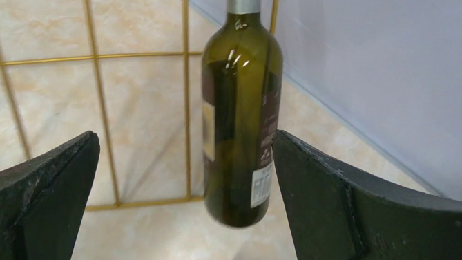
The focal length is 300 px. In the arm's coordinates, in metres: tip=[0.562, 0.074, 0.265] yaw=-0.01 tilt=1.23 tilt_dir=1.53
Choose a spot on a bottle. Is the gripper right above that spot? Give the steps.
Bottle: at (243, 55)
Going straight down, the gripper lands at: (168, 179)
Offset right in the image ≈ 0.053 m
Offset up in the image ≈ 0.086 m
Image right, in the arm's axes = (cos(yaw), sin(yaw)) = (cos(-0.01), sin(-0.01)) = (1.000, -0.010)
Image up, in the arm's axes = (-sin(yaw), cos(yaw)) = (0.010, 1.000)
Move = offset right · image right + offset up · image up = 0.053 · (1.000, -0.010) + 0.086 · (0.010, 1.000) = (0.054, 0.085) m
Goal = tip + move = (0.562, 0.074) + (0.054, 0.085) = (0.616, 0.159) m
Distance to move = √(0.054² + 0.085²) = 0.101 m
Lined up (within 0.02 m)? 0.101 ≥ 0.02, so no
